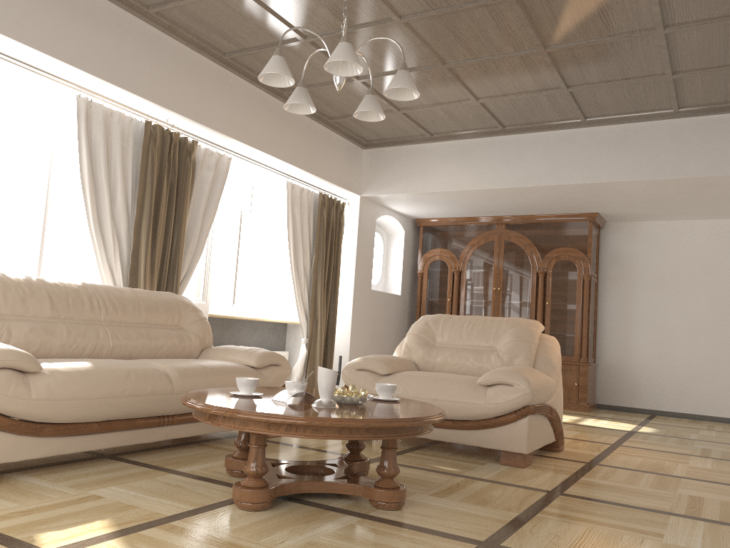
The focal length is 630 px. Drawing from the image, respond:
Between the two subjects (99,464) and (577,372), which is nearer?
(99,464)

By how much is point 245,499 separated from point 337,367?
4.86 metres

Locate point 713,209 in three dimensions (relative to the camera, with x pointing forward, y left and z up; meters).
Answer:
(6.83, -3.76, 0.70)

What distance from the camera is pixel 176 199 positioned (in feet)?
16.7

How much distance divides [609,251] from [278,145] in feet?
14.3

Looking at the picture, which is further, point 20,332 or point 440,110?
point 440,110

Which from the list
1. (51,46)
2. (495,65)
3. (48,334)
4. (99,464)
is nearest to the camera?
(99,464)

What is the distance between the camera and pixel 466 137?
6.73 m

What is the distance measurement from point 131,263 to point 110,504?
102 inches

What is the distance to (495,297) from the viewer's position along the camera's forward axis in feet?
25.9

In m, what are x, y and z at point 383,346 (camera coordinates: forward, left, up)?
(7.91, -0.24, -0.91)

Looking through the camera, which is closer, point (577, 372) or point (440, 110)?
point (440, 110)

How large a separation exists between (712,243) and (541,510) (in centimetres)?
578

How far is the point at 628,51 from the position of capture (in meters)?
4.66

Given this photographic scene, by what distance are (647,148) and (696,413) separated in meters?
3.24

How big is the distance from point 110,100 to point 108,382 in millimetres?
2398

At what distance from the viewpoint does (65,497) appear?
242 centimetres

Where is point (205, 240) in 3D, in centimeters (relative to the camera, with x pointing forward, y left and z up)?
(543, 137, 28)

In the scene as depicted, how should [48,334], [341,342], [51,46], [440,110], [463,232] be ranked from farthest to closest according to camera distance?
[463,232] > [341,342] > [440,110] > [51,46] > [48,334]

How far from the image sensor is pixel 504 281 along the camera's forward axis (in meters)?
7.87

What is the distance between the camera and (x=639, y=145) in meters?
5.91

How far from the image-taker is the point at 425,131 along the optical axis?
22.0ft

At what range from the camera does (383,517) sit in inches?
96.3
